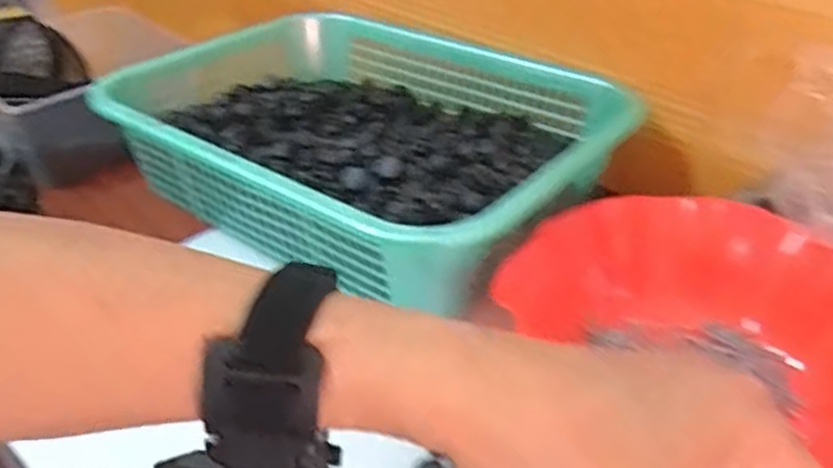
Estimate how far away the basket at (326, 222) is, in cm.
62.1
